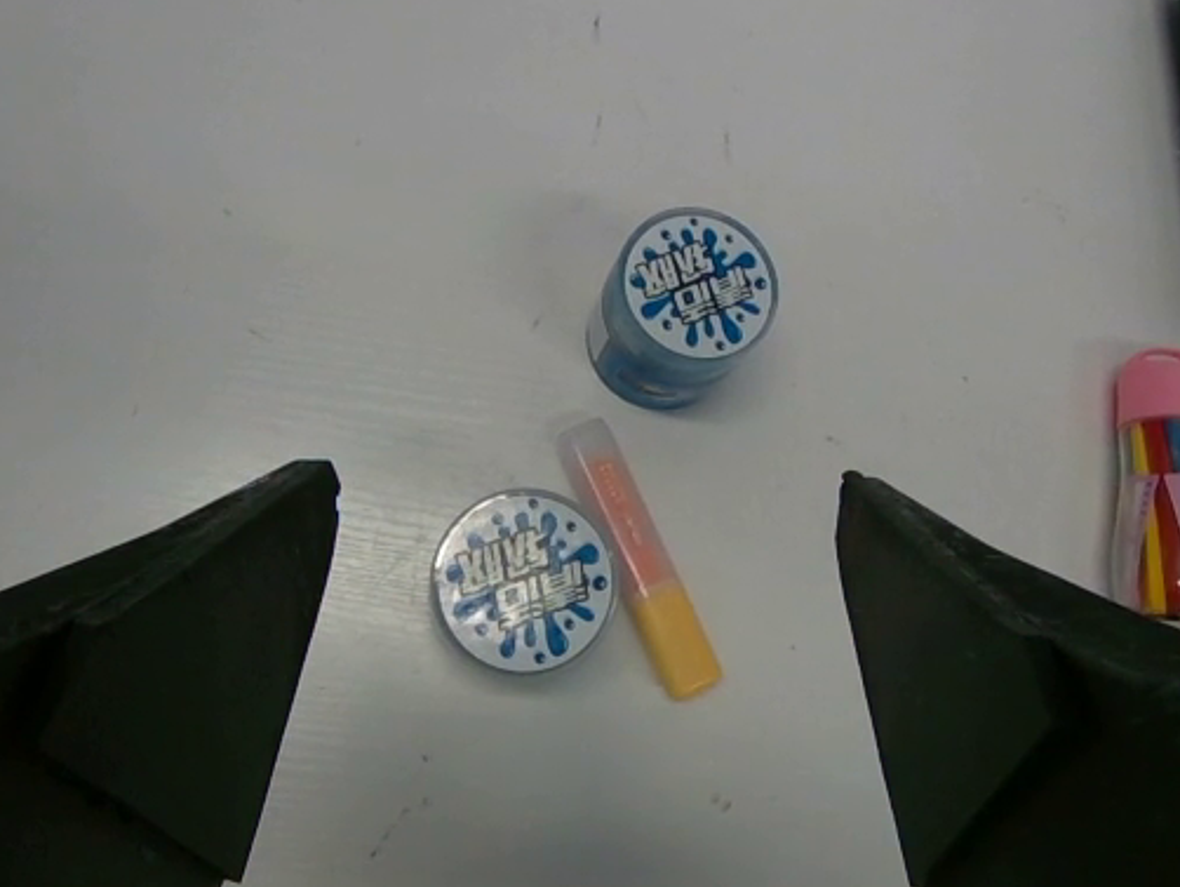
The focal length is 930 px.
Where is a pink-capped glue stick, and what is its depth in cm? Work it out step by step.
Position in the image: (595, 464)
Endpoints: (578, 427), (699, 693)
Size in the image = √((699 - 578)² + (693 - 427)²) = 292 px
Physical size ≈ 11.6 cm
Depth = focal length × physical size / size in the image = 930 × 11.6 / 292 = 36.9 cm
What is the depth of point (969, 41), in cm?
49.8
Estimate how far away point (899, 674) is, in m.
0.11
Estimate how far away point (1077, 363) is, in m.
0.45
